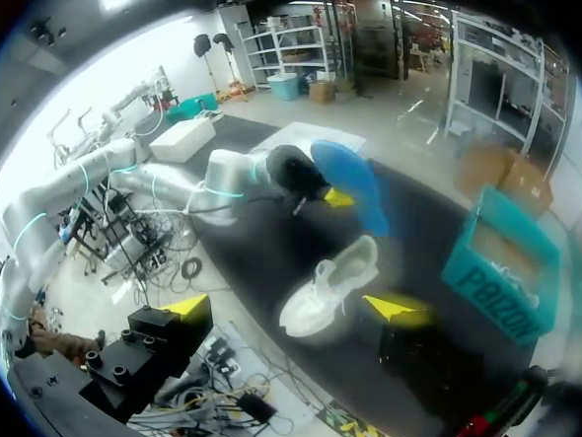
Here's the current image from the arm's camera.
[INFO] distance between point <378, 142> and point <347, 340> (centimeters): 231
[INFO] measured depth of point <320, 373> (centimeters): 37
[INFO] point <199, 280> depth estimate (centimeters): 144
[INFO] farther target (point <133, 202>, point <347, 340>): point <133, 202>
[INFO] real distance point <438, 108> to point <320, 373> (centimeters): 419
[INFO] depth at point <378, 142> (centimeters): 218
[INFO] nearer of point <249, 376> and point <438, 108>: point <249, 376>
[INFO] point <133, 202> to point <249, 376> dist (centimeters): 268
